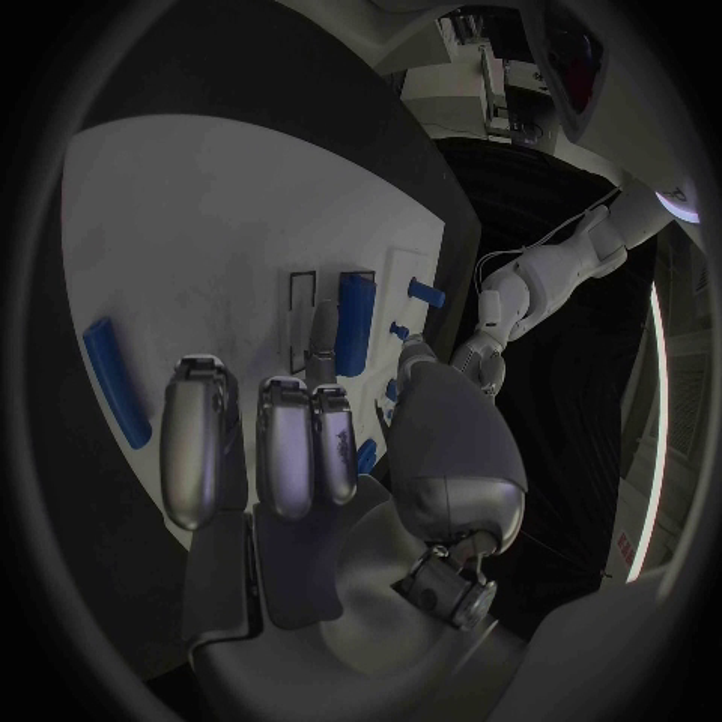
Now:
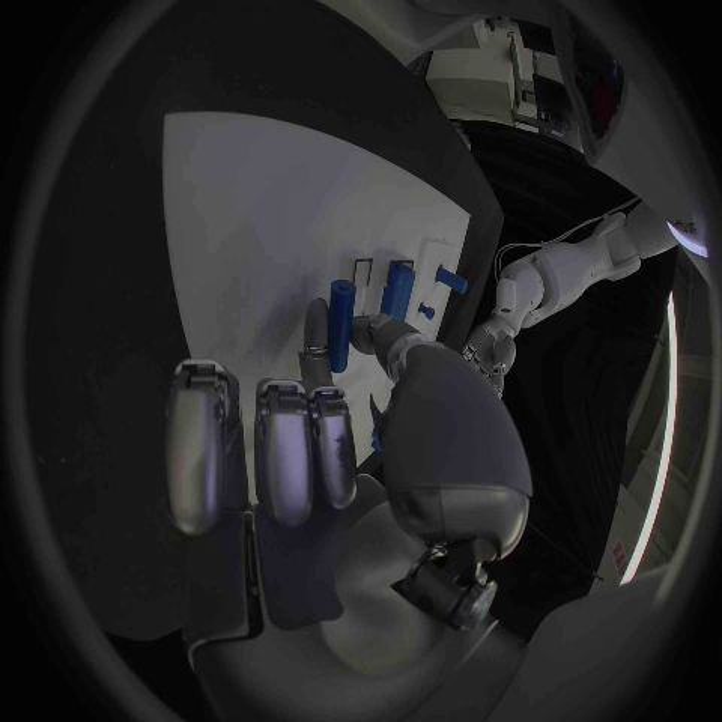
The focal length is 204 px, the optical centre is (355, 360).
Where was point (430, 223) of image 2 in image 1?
[397, 229]
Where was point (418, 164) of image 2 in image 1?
[378, 160]
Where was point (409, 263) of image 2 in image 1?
[369, 275]
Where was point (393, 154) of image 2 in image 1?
[343, 145]
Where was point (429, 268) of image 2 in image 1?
[399, 281]
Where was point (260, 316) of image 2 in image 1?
[172, 352]
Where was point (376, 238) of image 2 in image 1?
[325, 246]
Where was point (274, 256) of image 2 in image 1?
[183, 276]
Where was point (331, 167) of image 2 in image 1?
[256, 160]
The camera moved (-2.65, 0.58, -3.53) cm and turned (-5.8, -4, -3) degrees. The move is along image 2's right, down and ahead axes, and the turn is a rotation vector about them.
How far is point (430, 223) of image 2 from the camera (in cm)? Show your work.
In image 1: (397, 229)
Lens distortion: too large to triangulate
Depth: about 21.3 cm
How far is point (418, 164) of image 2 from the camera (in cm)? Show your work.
In image 1: (378, 160)
Lens distortion: too large to triangulate
Depth: about 16.2 cm
